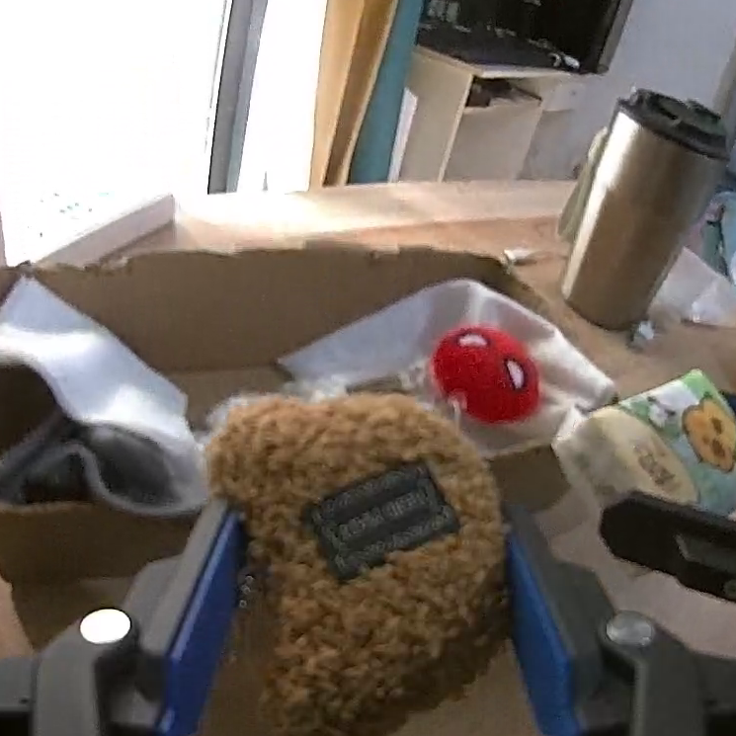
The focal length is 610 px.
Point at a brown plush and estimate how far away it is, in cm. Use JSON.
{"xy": [369, 649], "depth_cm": 8.7}
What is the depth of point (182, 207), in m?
0.435
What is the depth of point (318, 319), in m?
0.304
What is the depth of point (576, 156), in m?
2.031
